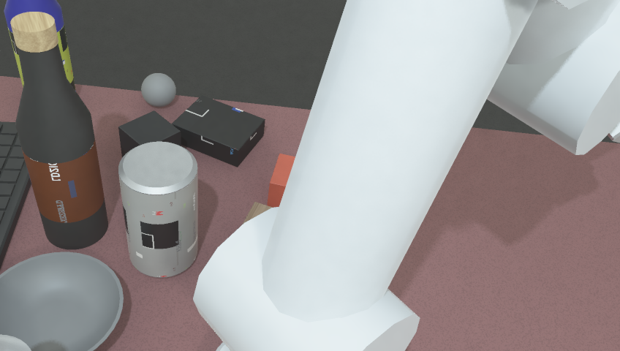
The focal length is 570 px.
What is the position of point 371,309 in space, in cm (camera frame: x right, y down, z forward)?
(3.6, 7.8, 33.5)

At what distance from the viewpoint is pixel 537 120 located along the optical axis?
335 mm

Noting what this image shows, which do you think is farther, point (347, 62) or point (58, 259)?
point (58, 259)

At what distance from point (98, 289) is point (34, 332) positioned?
0.201 ft

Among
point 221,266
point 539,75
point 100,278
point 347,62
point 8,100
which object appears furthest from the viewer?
point 8,100

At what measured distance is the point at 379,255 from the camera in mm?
303

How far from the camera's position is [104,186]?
62.8cm

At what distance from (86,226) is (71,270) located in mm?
45

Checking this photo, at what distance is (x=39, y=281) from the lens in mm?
518

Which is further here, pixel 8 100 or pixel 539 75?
pixel 8 100

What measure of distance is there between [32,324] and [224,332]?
9.01 inches

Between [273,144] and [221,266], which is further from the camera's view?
[273,144]

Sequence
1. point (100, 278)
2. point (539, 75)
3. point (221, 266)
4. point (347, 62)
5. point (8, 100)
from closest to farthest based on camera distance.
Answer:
point (347, 62) < point (539, 75) < point (221, 266) < point (100, 278) < point (8, 100)

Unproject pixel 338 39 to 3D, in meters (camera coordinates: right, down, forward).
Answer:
(0.013, -0.063, 0.266)

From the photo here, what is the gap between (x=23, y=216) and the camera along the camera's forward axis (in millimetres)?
584

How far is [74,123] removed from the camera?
475 millimetres

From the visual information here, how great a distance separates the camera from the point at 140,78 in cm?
230.1

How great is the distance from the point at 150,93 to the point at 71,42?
194.7cm

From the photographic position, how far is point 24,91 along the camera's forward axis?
0.457m

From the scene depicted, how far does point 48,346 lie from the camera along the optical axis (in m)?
0.484

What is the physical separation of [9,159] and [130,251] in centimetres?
19.1

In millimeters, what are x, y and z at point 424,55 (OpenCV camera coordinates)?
(47, -49, 235)

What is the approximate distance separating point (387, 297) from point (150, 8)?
263.6 cm
